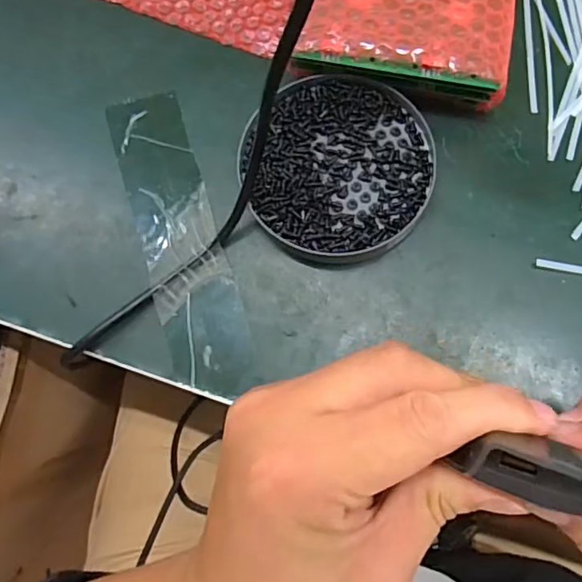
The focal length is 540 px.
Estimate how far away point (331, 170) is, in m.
0.312
